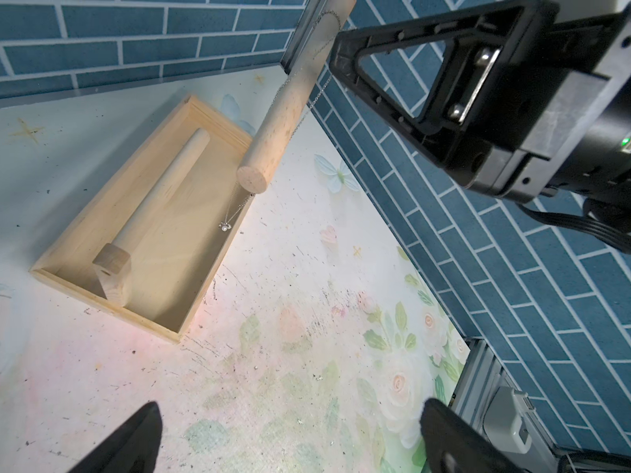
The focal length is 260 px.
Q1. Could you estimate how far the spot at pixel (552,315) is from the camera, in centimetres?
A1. 52.1

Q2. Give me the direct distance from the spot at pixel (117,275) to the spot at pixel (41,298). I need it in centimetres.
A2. 16.7

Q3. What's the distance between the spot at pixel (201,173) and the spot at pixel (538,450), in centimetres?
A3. 86.7

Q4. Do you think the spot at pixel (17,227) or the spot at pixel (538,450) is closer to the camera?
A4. spot at pixel (17,227)

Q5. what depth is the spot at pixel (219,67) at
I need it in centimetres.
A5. 49.4

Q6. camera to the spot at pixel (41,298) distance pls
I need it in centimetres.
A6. 24.3

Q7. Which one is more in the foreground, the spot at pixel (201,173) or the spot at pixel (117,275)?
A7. spot at pixel (117,275)

